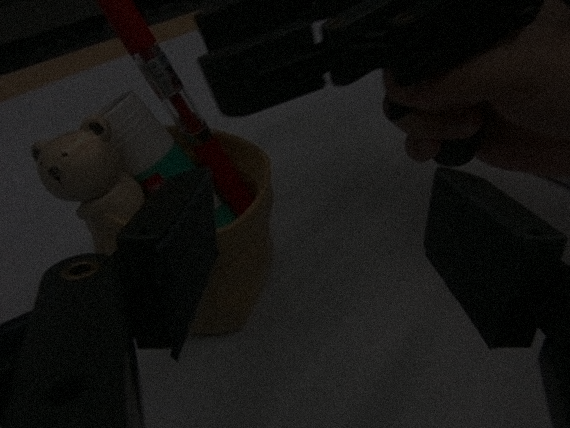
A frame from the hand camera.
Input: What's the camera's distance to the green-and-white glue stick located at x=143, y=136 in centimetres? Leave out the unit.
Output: 15.5
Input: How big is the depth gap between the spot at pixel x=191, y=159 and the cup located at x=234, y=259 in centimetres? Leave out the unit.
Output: 2.5
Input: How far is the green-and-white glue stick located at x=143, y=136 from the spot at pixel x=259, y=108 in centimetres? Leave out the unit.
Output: 5.0
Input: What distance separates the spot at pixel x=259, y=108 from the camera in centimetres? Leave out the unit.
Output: 14.0
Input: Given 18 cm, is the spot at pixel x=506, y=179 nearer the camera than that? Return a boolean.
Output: false
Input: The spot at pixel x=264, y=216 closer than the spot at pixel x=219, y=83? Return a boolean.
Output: false
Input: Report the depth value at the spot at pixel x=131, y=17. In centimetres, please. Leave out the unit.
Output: 14.8
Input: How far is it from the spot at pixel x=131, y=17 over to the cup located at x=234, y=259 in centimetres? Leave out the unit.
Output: 10.1
